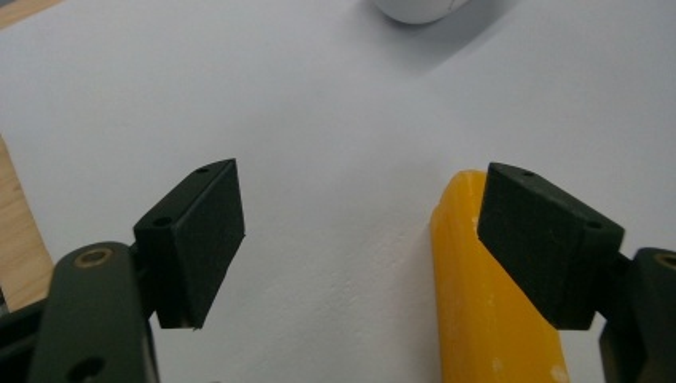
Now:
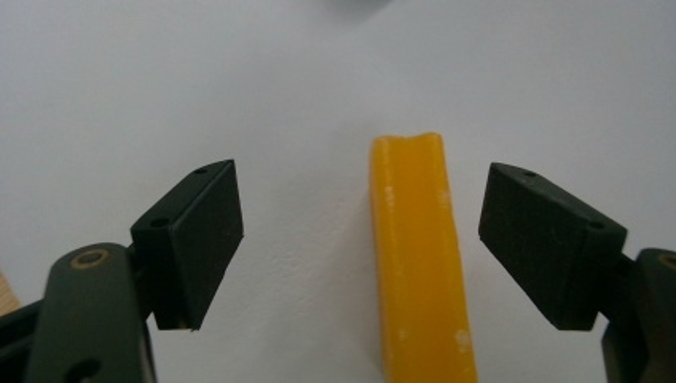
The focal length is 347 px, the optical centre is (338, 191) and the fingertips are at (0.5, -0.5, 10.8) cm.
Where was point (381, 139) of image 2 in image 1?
[465, 173]
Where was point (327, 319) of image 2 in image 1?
[385, 354]
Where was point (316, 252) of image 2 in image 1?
[375, 284]
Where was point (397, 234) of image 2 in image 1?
[486, 263]
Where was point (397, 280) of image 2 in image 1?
[487, 308]
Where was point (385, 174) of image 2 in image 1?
[470, 205]
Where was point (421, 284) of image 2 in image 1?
[513, 315]
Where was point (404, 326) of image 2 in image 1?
[497, 356]
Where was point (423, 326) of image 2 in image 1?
[517, 358]
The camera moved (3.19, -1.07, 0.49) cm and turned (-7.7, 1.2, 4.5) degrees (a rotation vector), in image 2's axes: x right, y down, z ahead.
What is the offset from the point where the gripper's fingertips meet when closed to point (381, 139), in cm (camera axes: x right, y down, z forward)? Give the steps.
Same point in image 1: (465, 173)
Lens distortion: small
With the camera's turn undone = (465, 173) rotated by (7.7, -1.2, -4.5) degrees = (455, 116)
Disparity in x = 455 - 381 = 74 px
Pixels from centre = 455 - 338 = 117 px
Depth = (focal length * move right - pixels from centre * move ahead) / disparity = (347 * 3.19 - 117 * 0.49) / 74 = (1106.93 - 57.33) / 74 = 1049.6 / 74 = 14.2 cm
Right of the camera = (x - centre x) * depth / focal length = (381 - 338) * 14.2 / 347 = 1.8 cm
Down from the camera = (y - centre y) * depth / focal length = (139 - 191) * 14.2 / 347 = -2.1 cm
From the fingertips = (right, down, depth) - fingertips = (1.8, -2.1, 14.2) - (0.5, -0.5, 10.8) = (1.3, -1.6, 3.4) cm
Between the fingers? no
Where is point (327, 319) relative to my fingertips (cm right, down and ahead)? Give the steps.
Same point in image 1: (385, 354)
Lens distortion: small
With the camera's turn undone = (385, 354) rotated by (7.7, -1.2, -4.5) degrees = (386, 296)
Disparity in x = 386 - 327 = 59 px
Pixels from centre = 386 - 338 = 48 px
Depth = (focal length * move right - pixels from centre * move ahead) / disparity = (347 * 3.19 - 48 * 0.49) / 59 = (1106.93 - 23.52) / 59 = 1083.41 / 59 = 18.4 cm
Right of the camera = (x - centre x) * depth / focal length = (327 - 338) * 18.4 / 347 = -0.6 cm
Down from the camera = (y - centre y) * depth / focal length = (319 - 191) * 18.4 / 347 = 6.8 cm
From the fingertips = (right, down, depth) - fingertips = (-0.6, 6.8, 18.4) - (0.5, -0.5, 10.8) = (-1.1, 7.3, 7.6) cm
Between the fingers? no
